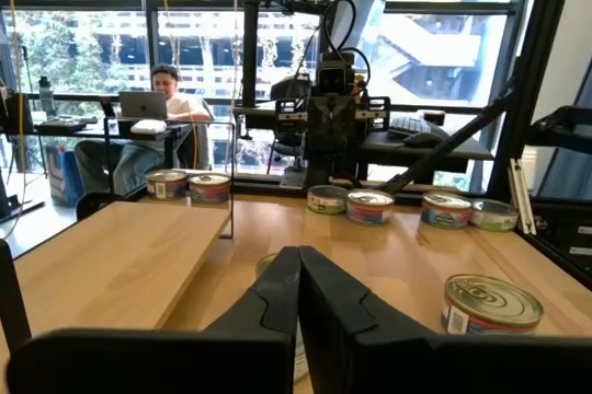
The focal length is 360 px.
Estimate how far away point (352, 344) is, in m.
0.061
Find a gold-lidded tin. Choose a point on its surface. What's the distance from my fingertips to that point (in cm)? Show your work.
Where the fingertips would meet: at (298, 264), depth ≈ 11.0 cm
Gold-lidded tin: at (487, 306), depth ≈ 34.5 cm
Ahead = object depth - fingertip depth = 34.5 - 11.0 = 23.5 cm
Right of the fingertips ≈ 20.8 cm
Down from the fingertips ≈ 8.4 cm
Distance = sqrt(ahead^2 + right^2 + down^2) = sqrt(23.5^2 + 20.8^2 + 8.4^2) = 32.5 cm
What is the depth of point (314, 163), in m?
0.756
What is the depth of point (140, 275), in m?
0.369
